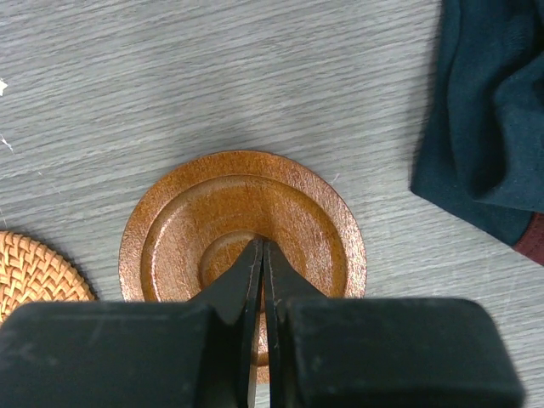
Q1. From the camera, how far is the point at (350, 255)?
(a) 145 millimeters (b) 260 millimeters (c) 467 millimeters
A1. a

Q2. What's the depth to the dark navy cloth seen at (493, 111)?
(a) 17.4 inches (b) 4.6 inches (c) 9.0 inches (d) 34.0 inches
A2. b

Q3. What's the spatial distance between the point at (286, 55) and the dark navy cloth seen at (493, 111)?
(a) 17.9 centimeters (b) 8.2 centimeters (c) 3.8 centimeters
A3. b

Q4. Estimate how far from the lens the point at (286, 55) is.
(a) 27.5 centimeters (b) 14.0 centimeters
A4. b

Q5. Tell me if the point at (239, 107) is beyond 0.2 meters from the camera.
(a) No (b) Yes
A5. a

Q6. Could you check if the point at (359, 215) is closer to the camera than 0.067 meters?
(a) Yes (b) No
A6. b

